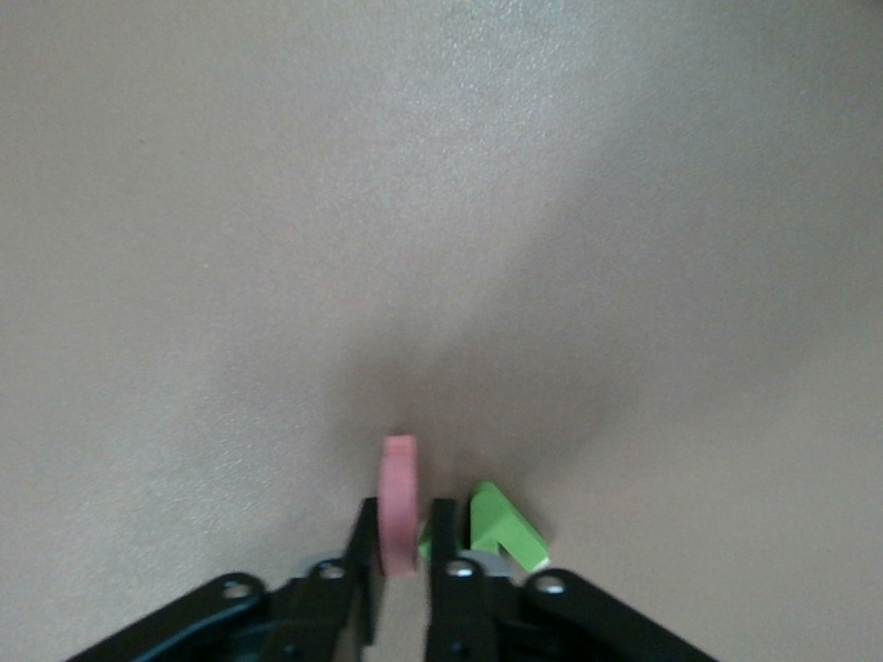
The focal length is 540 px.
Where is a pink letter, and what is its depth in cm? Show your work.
Location: (399, 505)
Endpoints: (398, 436), (398, 577)
Size in pixels = 577 - 436 = 141 px
Real size ≈ 3.9 cm
Depth = focal length · real size / size in pixels = 540 · 3.9 / 141 = 14.9 cm
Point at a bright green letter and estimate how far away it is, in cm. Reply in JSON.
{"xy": [504, 526], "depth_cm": 15.6}
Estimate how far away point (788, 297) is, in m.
0.160
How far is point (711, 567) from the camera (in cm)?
17.2
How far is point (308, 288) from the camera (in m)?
0.161
